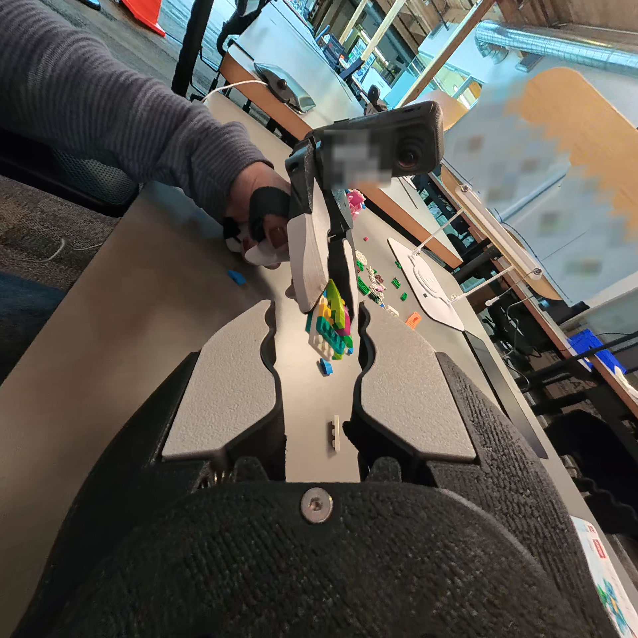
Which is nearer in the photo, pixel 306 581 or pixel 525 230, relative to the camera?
pixel 306 581

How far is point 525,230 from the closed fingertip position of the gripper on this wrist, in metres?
0.50

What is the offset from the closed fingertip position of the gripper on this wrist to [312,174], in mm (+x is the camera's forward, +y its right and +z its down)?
(31, -5, -84)

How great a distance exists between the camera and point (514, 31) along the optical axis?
13.661ft

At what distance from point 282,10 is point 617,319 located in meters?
5.57

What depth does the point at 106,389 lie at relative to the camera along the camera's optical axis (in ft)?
0.44

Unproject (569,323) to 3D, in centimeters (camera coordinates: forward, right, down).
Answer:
(326.0, 305.0, 5.9)

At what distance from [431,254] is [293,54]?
907 mm

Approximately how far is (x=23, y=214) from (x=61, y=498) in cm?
116.6

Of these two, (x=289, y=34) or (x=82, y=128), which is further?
(x=289, y=34)

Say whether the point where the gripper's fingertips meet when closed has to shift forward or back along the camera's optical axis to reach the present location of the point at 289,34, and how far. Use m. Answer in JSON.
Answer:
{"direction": "forward", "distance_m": 1.275}

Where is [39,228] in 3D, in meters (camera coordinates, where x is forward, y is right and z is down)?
(0.840, -0.879, -0.284)

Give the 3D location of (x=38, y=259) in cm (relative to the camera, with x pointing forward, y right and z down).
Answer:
(79.0, -82.7, -17.5)

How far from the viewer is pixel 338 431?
20.5 centimetres

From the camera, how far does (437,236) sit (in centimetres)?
77.4

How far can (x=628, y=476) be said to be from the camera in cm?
114.1

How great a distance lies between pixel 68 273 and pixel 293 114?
828mm

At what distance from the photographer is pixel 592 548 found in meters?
0.36

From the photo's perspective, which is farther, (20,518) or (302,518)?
(20,518)

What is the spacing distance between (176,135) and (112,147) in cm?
4.8

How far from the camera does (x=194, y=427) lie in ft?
0.22

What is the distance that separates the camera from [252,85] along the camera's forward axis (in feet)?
1.48

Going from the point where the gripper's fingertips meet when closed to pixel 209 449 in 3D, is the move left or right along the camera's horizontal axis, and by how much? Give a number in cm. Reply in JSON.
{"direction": "left", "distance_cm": 2.6}

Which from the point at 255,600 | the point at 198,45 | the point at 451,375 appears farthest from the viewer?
the point at 198,45

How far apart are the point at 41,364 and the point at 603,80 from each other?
563.2cm

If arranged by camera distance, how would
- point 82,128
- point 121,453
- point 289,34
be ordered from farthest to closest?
point 289,34 → point 82,128 → point 121,453

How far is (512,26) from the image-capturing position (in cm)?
432.6
